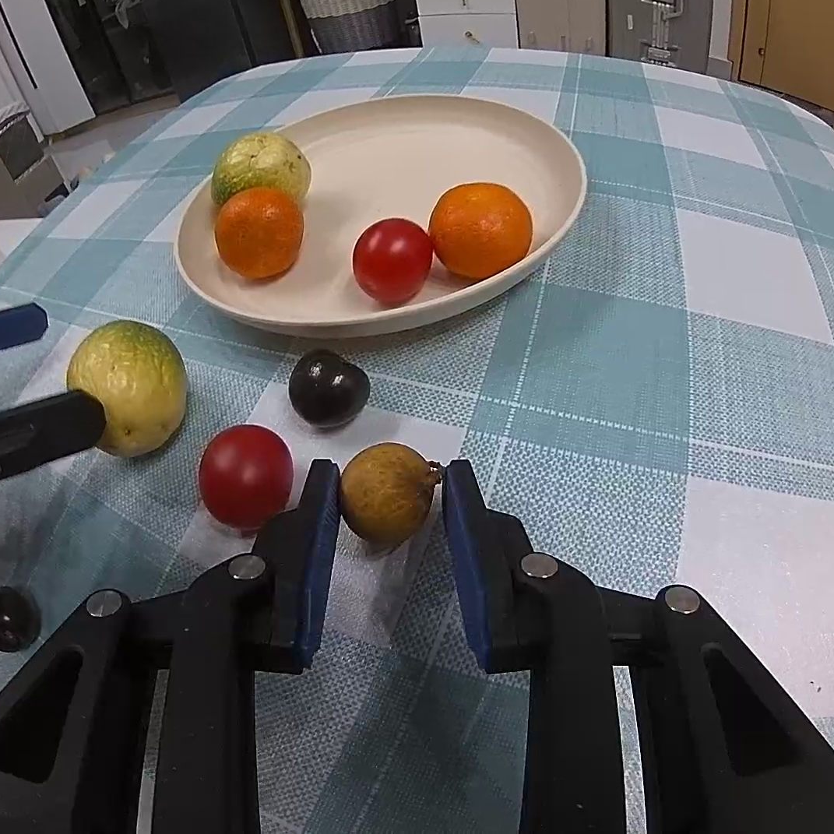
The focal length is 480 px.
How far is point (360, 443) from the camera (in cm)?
15.4
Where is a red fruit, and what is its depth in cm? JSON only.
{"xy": [248, 462], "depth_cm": 12.7}
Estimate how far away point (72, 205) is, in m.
0.350
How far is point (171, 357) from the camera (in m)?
0.153
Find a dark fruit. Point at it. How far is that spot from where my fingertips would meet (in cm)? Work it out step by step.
Where the fingertips would meet: at (394, 492), depth ≈ 12.9 cm
Dark fruit: at (329, 388), depth ≈ 14.5 cm
Forward = object depth - fingertip depth = 14.5 - 12.9 = 1.6 cm
Right of the fingertips ≈ -2.0 cm
Down from the fingertips ≈ -2.8 cm
Straight-line distance = √(forward² + right² + down²) = √(1.6² + (-2.0)² + (-2.8)²) = 3.8 cm
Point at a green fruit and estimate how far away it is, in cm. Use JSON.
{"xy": [126, 364], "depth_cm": 13.8}
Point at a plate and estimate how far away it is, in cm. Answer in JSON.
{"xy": [386, 157], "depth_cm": 25.8}
